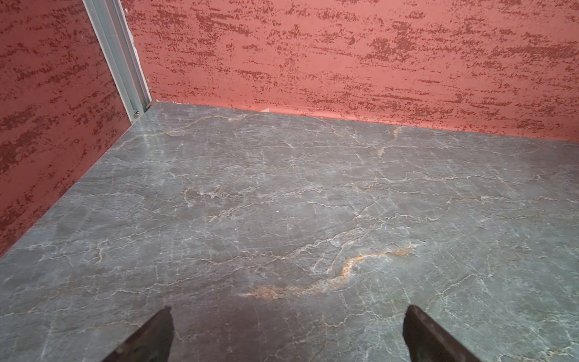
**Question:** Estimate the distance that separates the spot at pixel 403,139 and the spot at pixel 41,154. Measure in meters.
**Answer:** 0.502 m.

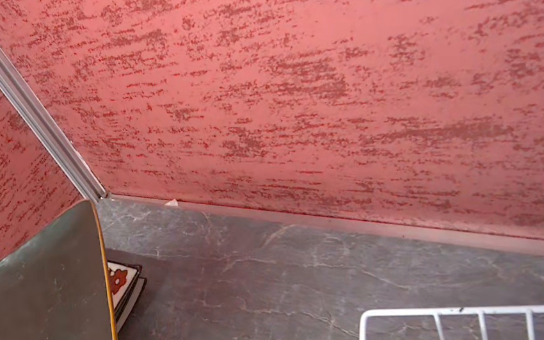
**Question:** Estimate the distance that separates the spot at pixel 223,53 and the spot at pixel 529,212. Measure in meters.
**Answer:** 0.339 m.

